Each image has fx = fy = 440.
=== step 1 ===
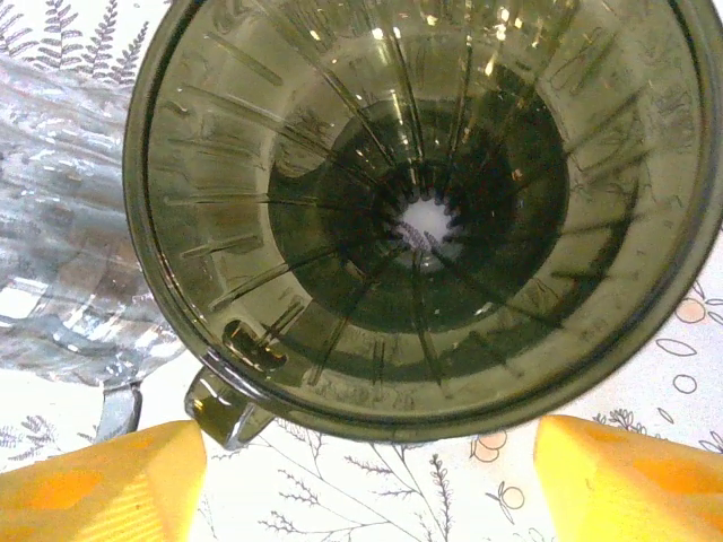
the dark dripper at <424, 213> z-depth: 0.156 m.
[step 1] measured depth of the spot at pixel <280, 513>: 0.155 m.
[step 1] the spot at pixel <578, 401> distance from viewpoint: 0.141 m.
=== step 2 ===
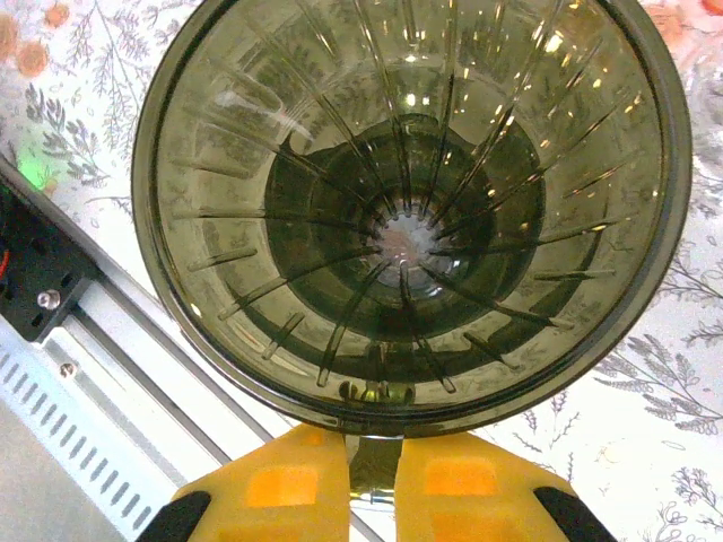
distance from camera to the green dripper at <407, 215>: 0.182 m.
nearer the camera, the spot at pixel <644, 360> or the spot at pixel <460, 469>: The spot at pixel <460, 469>.
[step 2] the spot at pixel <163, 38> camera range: 0.316 m.
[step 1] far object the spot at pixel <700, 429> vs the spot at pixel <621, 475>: The spot at pixel <700, 429>.
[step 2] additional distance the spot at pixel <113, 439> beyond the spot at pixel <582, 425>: 0.056 m.
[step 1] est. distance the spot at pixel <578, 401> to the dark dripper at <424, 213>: 0.080 m.
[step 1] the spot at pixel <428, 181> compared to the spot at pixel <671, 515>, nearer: The spot at pixel <671, 515>.
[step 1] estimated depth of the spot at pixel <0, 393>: 0.184 m.
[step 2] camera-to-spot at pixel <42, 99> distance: 0.333 m.
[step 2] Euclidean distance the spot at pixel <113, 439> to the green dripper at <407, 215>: 0.255 m.
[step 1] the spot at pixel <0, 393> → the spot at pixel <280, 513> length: 0.132 m.
